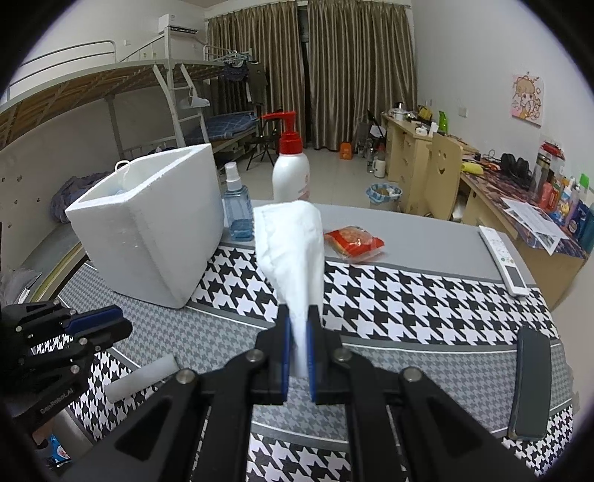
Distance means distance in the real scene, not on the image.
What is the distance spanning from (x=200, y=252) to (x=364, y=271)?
22.8 cm

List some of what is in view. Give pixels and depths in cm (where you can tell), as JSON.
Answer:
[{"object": "white remote control", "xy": [503, 259]}, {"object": "folded white cloth", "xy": [294, 252], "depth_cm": 12.2}, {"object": "white foam box", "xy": [156, 225], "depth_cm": 19.9}, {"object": "red snack packet", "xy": [354, 241], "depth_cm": 31.7}, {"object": "houndstooth table cover", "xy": [389, 296], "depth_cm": 26.7}, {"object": "blue spray bottle", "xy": [237, 208], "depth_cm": 33.6}]

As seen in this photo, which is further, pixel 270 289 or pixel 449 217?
pixel 449 217

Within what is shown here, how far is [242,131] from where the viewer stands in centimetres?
290.1

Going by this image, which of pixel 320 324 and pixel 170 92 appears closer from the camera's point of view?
pixel 320 324

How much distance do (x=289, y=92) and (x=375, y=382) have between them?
3.852m

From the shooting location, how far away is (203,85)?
288.5 cm

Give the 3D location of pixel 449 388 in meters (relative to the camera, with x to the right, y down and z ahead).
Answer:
(0.157, 0.141, 0.164)

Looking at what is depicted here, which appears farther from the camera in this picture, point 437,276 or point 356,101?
point 356,101

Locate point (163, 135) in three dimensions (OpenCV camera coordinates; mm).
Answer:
(-1832, -1606, 2412)

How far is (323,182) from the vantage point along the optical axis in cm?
237.8

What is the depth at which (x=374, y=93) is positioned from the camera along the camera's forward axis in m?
2.703

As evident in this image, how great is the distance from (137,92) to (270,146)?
7.043 feet

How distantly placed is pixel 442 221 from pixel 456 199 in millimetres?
613

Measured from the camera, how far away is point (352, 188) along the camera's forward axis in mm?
2258

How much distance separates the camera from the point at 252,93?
8.910ft

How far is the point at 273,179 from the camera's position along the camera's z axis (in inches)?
10.28

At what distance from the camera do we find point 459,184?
0.783 m
